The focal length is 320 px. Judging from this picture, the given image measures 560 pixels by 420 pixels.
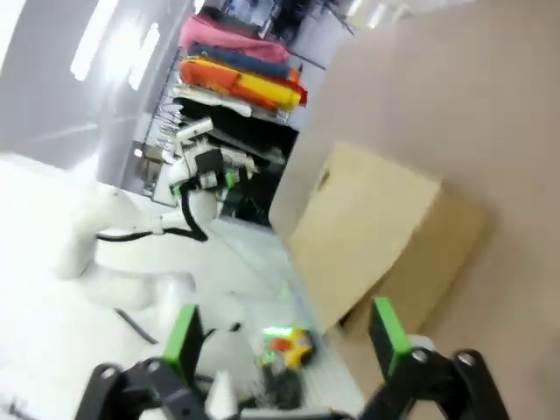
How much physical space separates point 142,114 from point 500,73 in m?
6.730

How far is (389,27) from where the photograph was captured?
1.881 feet

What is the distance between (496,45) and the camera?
0.292 m

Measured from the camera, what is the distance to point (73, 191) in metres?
1.621

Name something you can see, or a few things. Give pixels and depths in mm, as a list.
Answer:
- box (377,245): 303 mm

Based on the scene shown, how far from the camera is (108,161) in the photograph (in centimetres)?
475.0

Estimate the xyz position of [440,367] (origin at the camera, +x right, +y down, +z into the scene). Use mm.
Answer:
(53, 50, 87)

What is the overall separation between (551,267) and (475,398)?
0.687 feet

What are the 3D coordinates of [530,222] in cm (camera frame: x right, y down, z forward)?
(22.6, 0.6, 22.3)

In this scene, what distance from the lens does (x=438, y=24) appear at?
0.414m

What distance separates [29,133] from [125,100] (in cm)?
281.3

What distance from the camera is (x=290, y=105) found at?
5.904 ft

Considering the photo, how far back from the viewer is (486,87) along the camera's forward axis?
0.305 meters

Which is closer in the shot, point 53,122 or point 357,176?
point 357,176

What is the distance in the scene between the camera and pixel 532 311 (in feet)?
0.649

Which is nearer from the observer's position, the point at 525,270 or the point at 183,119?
the point at 525,270

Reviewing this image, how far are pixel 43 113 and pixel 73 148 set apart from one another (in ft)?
3.496
